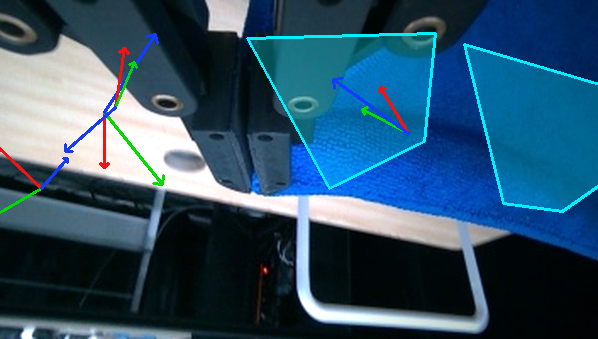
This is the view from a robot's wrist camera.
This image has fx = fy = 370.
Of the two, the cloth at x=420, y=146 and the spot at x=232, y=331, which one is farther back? the spot at x=232, y=331
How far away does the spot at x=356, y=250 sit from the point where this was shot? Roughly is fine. 1.49 m
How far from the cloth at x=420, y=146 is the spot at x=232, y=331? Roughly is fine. 1.04 m
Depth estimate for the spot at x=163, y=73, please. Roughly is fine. 0.06 m
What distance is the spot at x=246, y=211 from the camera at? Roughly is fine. 2.09 m
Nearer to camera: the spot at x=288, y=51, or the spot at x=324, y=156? the spot at x=288, y=51
